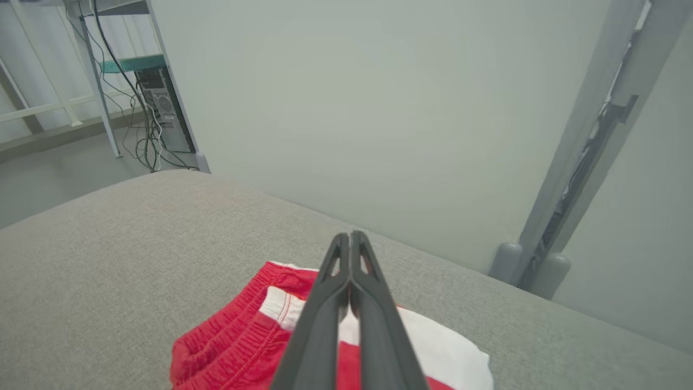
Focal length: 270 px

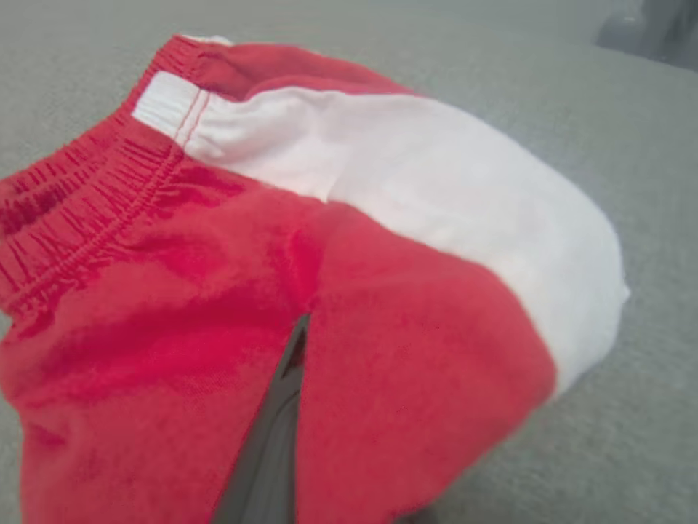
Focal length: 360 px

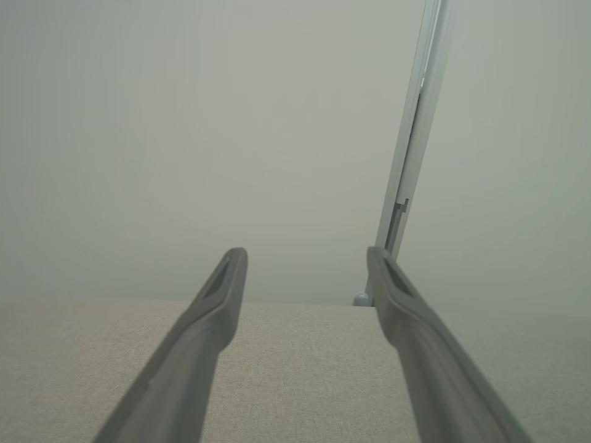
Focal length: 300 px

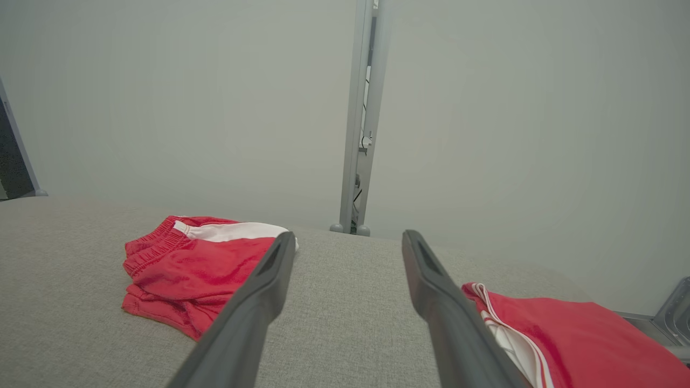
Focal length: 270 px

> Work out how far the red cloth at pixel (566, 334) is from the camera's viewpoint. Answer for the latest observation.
24.3 centimeters
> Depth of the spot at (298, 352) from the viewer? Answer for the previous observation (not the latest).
34.4 centimeters
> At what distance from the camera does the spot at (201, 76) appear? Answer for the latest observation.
64.2 centimeters
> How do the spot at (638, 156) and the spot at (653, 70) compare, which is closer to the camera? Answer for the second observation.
The spot at (638, 156)
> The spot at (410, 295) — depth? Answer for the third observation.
8.0 centimeters
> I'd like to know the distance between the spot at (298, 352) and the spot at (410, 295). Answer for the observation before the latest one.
29.6 centimeters
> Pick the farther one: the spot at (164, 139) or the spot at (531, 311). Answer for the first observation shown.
The spot at (164, 139)
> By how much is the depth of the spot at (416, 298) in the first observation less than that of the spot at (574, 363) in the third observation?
11.7 centimeters
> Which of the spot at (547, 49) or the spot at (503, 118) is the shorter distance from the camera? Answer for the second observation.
The spot at (503, 118)
